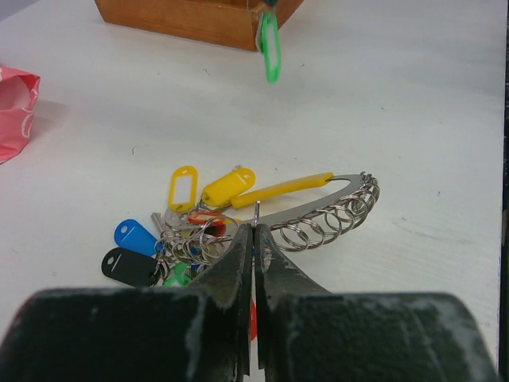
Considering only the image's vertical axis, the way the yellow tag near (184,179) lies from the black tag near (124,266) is up.
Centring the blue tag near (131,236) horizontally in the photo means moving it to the right.
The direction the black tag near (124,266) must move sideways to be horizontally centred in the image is right.
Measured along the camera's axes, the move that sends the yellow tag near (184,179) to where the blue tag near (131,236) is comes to 3.1 cm to the left, 4.4 cm down and 3.7 cm back.
